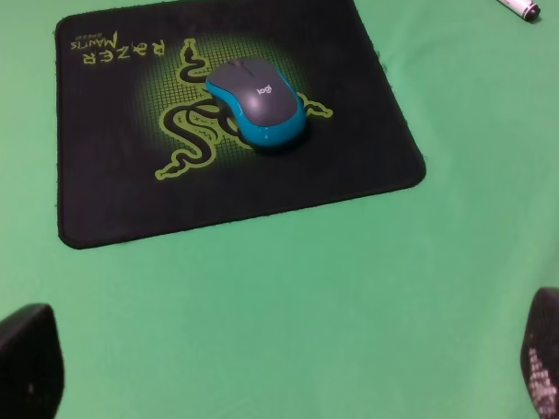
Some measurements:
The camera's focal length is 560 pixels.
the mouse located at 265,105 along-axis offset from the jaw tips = 0.309 m
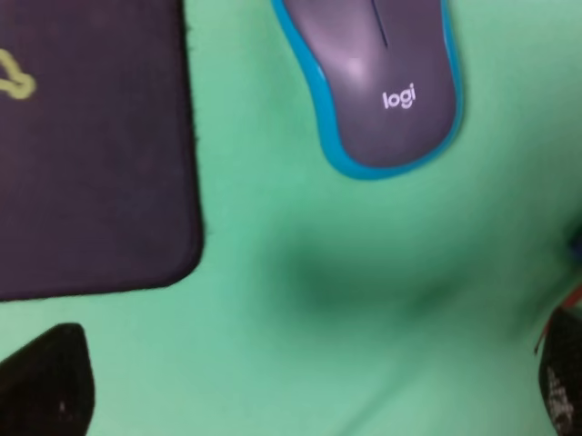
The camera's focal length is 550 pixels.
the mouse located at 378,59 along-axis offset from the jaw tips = 0.078 m
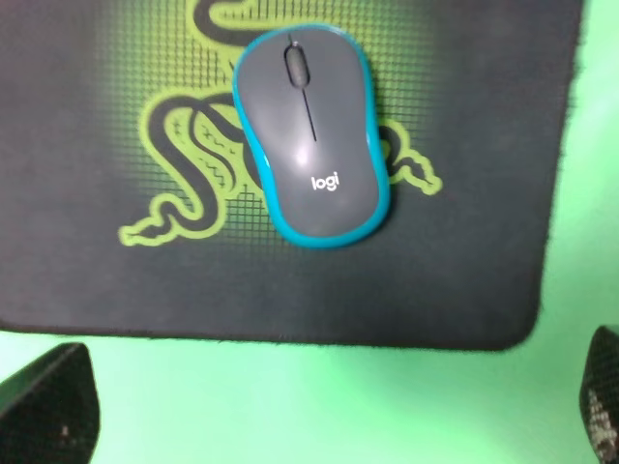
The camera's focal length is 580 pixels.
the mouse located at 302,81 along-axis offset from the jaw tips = 0.139 m
